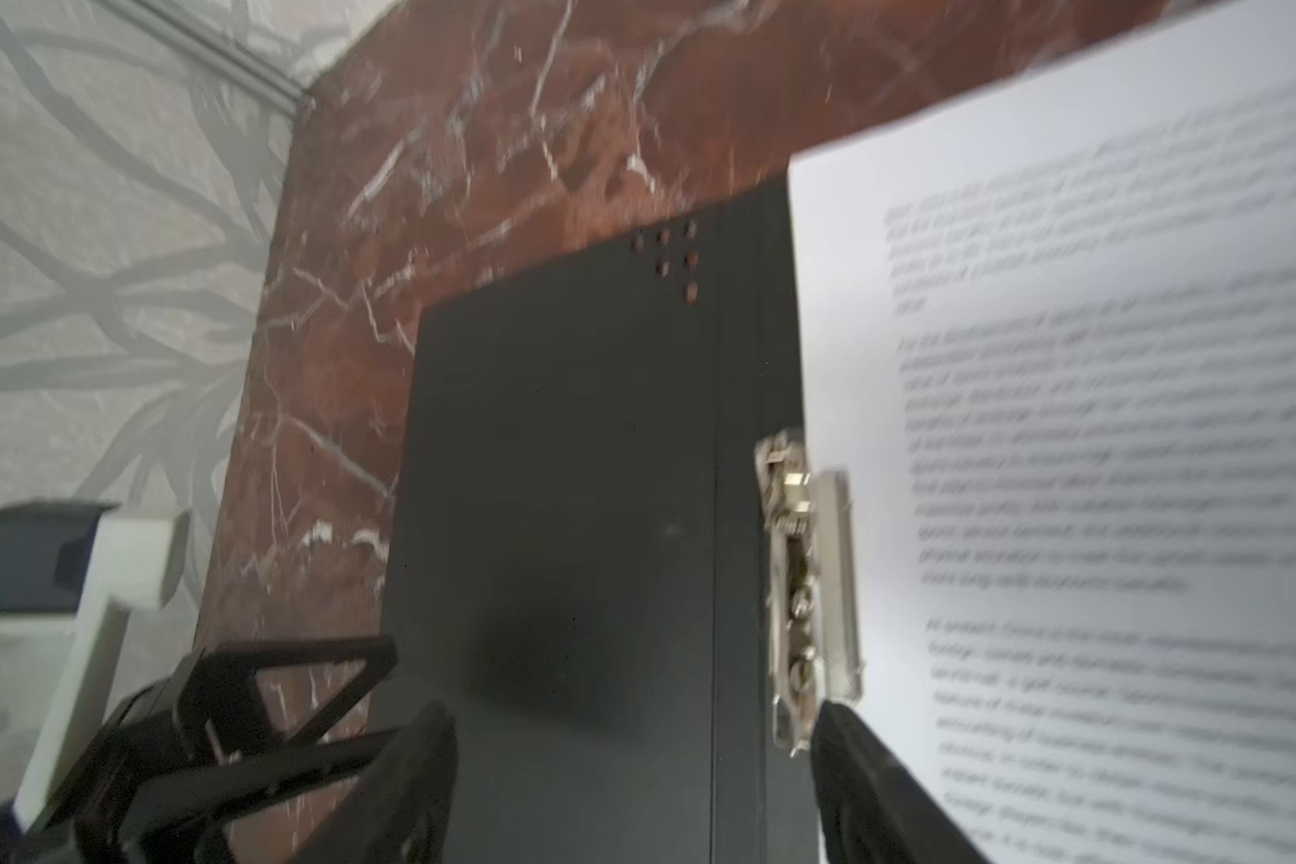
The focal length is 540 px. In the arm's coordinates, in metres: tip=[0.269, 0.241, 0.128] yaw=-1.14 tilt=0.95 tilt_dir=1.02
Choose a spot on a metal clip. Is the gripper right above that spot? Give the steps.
Metal clip: at (803, 583)
Spot straight below the gripper: (827, 659)
Gap right in the image ≈ -0.006 m
Gap up in the image ≈ 0.023 m
Image right, in the arm's axes = (cos(yaw), sin(yaw)) = (cos(-1.14), sin(-1.14)) = (0.418, -0.909)
Image up, in the arm's axes = (-sin(yaw), cos(yaw)) = (0.909, 0.418)
Move = gap right × image right + gap up × image up = -0.006 × (0.418, -0.909) + 0.023 × (0.909, 0.418) = (0.018, 0.015) m
Target = tip + move = (0.269, 0.241) + (0.018, 0.015) = (0.287, 0.256) m
Distance to move = √(0.018² + 0.015²) = 0.023 m
Lined up (within 0.02 m)? 0.023 ≥ 0.02, so no
